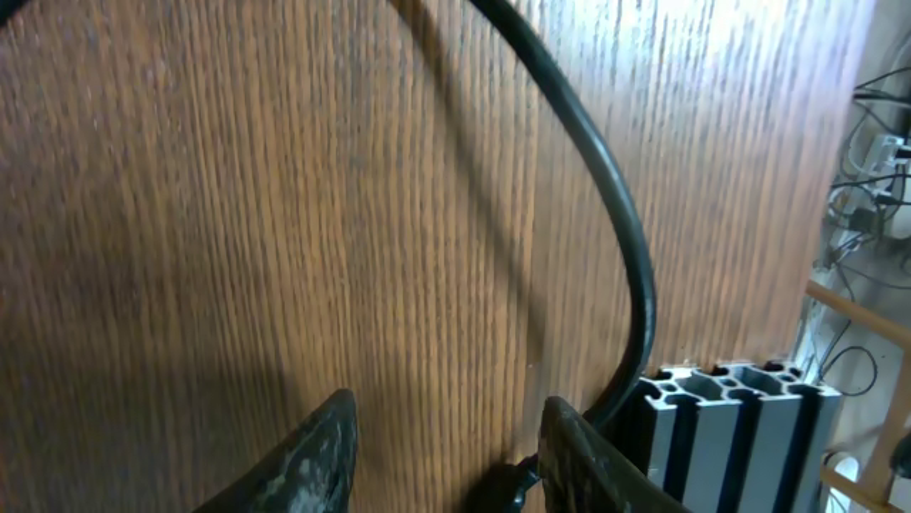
Q: lateral offset of the aluminium rail located at x=726, y=419 from the end effector's fingertips. I need it in centimetres.
Answer: 7.9 cm to the right
depth of the aluminium rail located at x=726, y=419
I need it in centimetres.
Answer: 13.2 cm
